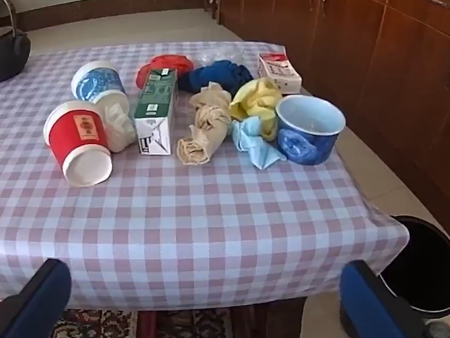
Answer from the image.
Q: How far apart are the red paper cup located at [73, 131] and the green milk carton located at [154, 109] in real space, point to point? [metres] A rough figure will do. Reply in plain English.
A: In the real scene, the red paper cup located at [73, 131] and the green milk carton located at [154, 109] are separated by 0.09 metres, point to point.
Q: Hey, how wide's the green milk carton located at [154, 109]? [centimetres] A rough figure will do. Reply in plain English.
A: To fit around the green milk carton located at [154, 109], the fingers should spread 4 centimetres.
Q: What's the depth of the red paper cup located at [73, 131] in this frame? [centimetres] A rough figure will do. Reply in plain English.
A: Seen from the camera, the red paper cup located at [73, 131] lies at a depth of 31 centimetres.
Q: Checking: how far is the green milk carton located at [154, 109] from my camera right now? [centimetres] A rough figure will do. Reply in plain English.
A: The green milk carton located at [154, 109] appears at a camera distance of 35 centimetres.
